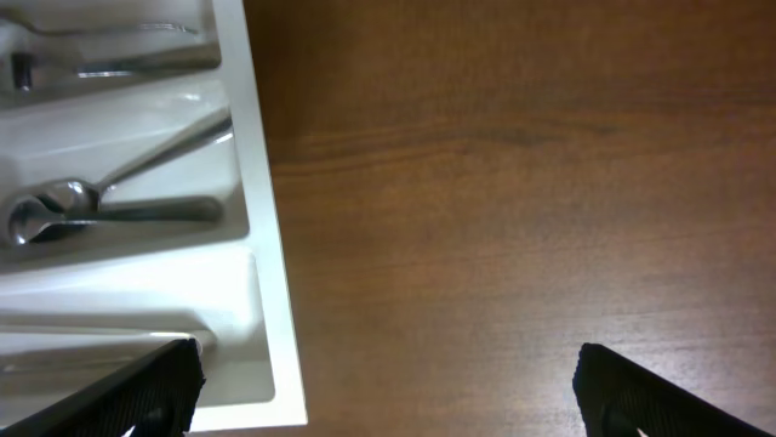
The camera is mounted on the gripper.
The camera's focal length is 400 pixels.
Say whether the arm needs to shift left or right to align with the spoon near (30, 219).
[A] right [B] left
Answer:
B
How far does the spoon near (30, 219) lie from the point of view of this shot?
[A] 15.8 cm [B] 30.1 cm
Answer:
B
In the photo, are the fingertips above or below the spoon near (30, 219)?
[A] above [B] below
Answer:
B
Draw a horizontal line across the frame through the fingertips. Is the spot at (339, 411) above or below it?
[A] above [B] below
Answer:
B
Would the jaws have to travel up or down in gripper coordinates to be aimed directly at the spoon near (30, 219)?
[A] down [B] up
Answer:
A
